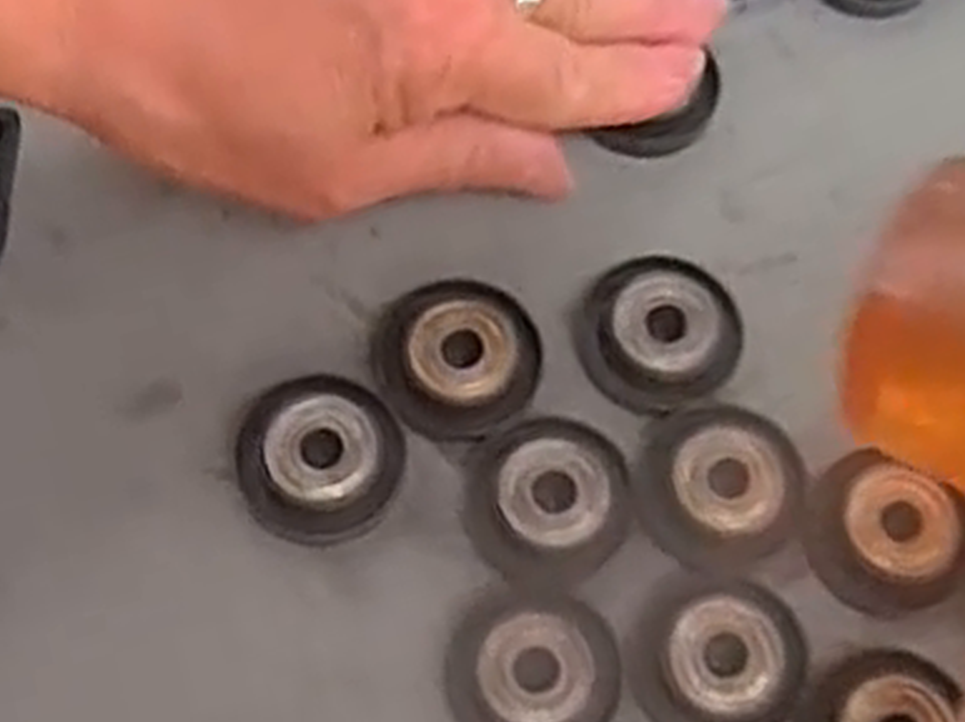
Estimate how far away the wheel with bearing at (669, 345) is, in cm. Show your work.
Edge pixels: (574, 334), (743, 336)
Real size ≈ 3.4 cm
Apparent size = √((743 − 574)² + (336 − 334)²) = 169 px
Focal length ≈ 1520 px
Depth = focal length × real size ÷ apparent size = 1520 × 3.4 ÷ 169 = 30.6 cm
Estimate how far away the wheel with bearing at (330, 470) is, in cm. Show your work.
Edge pixels: (233, 454), (405, 454)
Real size ≈ 3.3 cm
Apparent size = 405 − 233 = 172 px
Depth = focal length × real size ÷ apparent size = 1520 × 3.3 ÷ 172 = 29.2 cm
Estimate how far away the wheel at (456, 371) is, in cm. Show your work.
Edge pixels: (372, 361), (542, 361)
Real size ≈ 3.4 cm
Apparent size = 542 − 372 = 170 px
Depth = focal length × real size ÷ apparent size = 1520 × 3.4 ÷ 170 = 30.4 cm
